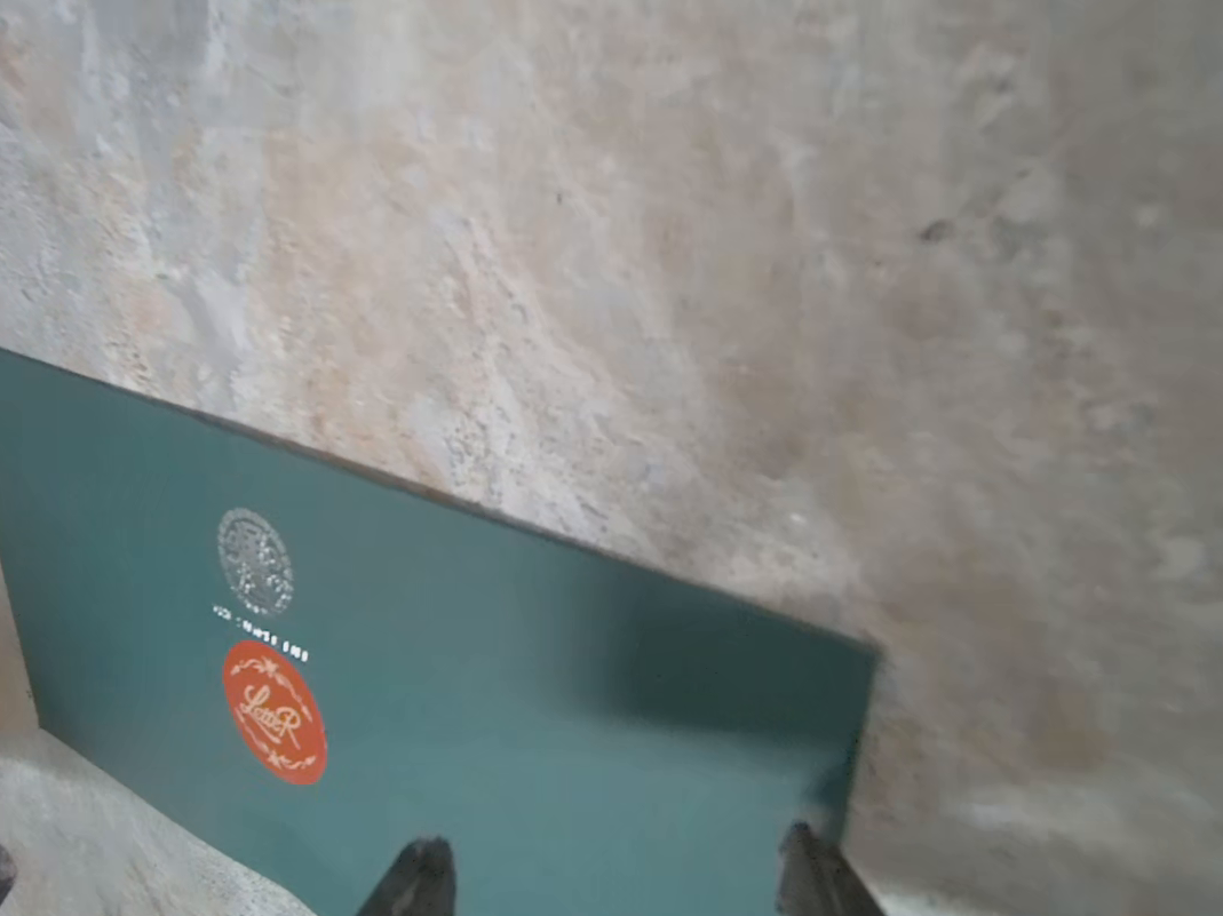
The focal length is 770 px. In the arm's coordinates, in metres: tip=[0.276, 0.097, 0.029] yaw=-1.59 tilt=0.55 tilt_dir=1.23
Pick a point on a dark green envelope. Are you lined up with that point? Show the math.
Dark green envelope: pixel (565, 708)
Where the gripper would land: (681, 773)
Offset right in the image: about -0.019 m
Offset up in the image: about 0.003 m
Image right, in the arm's axes = (cos(yaw), sin(yaw)) = (cos(-1.59), sin(-1.59)) = (-0.019, -1.000)
Image up, in the arm's axes = (-sin(yaw), cos(yaw)) = (1.000, -0.019)
Move = offset right * image right + offset up * image up = -0.019 * (-0.019, -1.000) + 0.003 * (1.000, -0.019) = (0.003, 0.019) m
New position = tip + move = (0.276, 0.097) + (0.003, 0.019) = (0.279, 0.116) m
Distance to move = sqrt(0.003^2 + 0.019^2) = 0.019 m
Lined up (within 0.02 m)? 0.019 < 0.02, so yes
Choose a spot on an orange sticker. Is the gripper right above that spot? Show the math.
Orange sticker: pixel (268, 693)
Where the gripper would land: (681, 773)
Offset right in the image: about -0.095 m
Offset up in the image: about -0.021 m (measured parallel to the ground, though from here the point appears above the landing spot)
Image right, in the arm's axes = (cos(yaw), sin(yaw)) = (cos(-1.59), sin(-1.59)) = (-0.019, -1.000)
Image up, in the arm's axes = (-sin(yaw), cos(yaw)) = (1.000, -0.019)
Move = offset right * image right + offset up * image up = -0.095 * (-0.019, -1.000) + (-0.021) * (1.000, -0.019) = (-0.019, 0.095) m
New position = tip + move = (0.276, 0.097) + (-0.019, 0.095) = (0.257, 0.192) m
Distance to move = sqrt((-0.019)^2 + 0.095^2) = 0.097 m
Lined up (within 0.02 m)? 0.097 >= 0.02, so no
